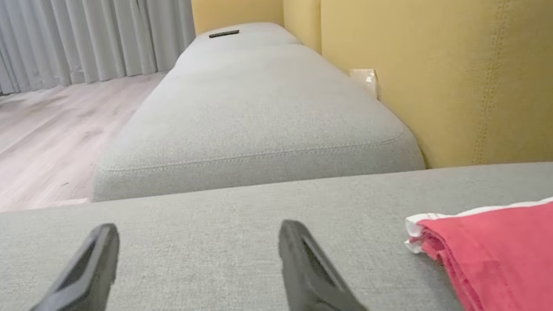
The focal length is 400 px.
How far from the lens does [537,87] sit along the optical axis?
0.572 meters

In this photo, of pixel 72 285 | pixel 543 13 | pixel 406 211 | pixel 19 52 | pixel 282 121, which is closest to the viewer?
pixel 72 285

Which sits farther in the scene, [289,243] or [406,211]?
[406,211]

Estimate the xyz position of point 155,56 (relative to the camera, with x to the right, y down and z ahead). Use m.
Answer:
(-1.116, -0.926, 3.695)

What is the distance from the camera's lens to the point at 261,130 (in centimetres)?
68.5

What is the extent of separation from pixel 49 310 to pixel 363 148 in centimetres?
61.6

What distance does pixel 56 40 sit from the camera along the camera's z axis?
3.524 m

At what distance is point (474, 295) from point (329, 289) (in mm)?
160

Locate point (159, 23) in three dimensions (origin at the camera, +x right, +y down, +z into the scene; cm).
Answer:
(-105.3, -118.4, 360.6)

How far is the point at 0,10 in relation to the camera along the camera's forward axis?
11.026ft

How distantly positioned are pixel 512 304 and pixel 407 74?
623mm

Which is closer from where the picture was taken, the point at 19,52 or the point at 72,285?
the point at 72,285

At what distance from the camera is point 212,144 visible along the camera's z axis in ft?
2.159

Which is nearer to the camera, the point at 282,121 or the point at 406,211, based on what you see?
the point at 406,211

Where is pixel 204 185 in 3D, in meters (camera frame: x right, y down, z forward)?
(-0.114, 0.048, 0.629)

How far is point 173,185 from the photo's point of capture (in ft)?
2.056

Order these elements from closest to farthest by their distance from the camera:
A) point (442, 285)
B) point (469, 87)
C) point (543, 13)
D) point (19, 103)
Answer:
point (442, 285)
point (543, 13)
point (469, 87)
point (19, 103)

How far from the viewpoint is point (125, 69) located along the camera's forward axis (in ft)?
12.092

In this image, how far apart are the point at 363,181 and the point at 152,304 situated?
26.7 cm

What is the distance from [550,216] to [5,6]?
14.027ft

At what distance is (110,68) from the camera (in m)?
3.669

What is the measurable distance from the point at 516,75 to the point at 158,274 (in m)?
0.509

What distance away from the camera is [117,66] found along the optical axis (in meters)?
3.672
